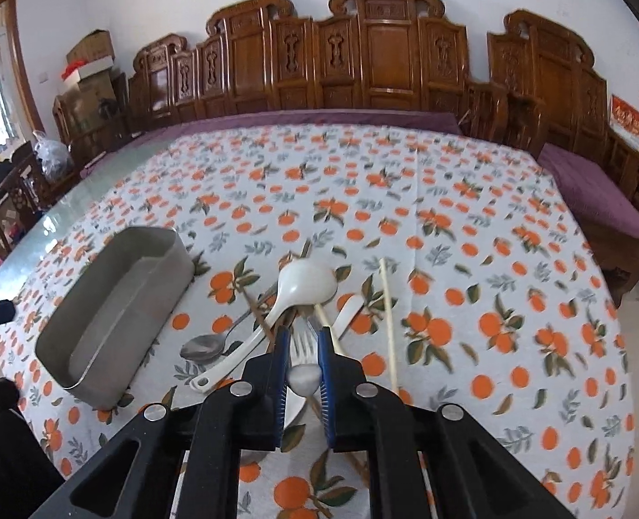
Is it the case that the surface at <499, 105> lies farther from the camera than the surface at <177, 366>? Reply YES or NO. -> YES
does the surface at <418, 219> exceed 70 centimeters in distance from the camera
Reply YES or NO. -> NO
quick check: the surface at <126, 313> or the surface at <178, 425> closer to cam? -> The surface at <178, 425>
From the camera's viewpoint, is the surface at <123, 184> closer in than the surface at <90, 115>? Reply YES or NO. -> YES
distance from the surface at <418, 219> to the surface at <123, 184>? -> 68.3 centimeters
